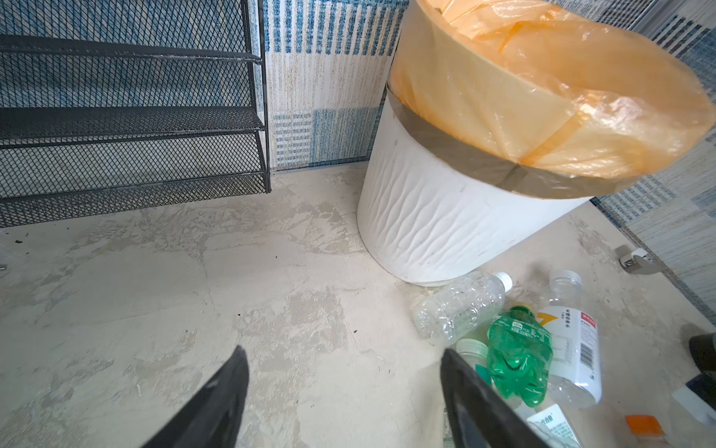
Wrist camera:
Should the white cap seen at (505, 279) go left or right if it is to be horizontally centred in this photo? left
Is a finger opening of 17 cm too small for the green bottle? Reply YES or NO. NO
